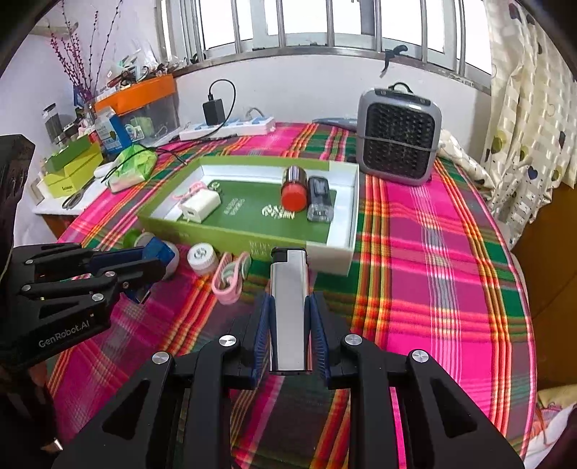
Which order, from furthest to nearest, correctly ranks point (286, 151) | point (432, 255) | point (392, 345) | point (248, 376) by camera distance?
1. point (286, 151)
2. point (432, 255)
3. point (392, 345)
4. point (248, 376)

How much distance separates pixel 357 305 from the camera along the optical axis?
0.546 feet

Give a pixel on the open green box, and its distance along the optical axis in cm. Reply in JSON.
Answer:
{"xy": [253, 244], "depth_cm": 18.9}

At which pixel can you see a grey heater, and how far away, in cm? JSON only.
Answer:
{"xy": [398, 143], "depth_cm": 24.2}

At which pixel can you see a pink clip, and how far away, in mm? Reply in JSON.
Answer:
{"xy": [230, 278], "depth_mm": 175}

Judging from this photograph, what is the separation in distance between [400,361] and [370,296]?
10.8 centimetres

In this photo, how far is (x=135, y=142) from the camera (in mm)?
549

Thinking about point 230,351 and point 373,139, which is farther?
point 373,139

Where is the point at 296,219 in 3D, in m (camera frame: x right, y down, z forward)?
(0.011, -0.024, 0.240)

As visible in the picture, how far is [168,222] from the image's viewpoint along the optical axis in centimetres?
20.5

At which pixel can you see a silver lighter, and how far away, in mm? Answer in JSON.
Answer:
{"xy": [290, 310], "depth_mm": 112}

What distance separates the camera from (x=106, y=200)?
1.096 ft

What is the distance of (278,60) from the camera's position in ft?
1.58

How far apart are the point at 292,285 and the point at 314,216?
0.403ft

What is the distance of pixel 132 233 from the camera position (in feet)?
0.67

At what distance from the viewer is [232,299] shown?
17.2 centimetres

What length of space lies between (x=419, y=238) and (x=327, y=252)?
120 millimetres

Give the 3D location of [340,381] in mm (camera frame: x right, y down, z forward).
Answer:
(18, 48, 64)

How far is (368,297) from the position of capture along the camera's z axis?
0.17 meters

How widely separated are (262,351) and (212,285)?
0.10m

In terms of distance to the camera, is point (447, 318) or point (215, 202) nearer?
point (447, 318)

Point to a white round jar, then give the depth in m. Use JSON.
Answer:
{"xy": [202, 258], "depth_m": 0.187}
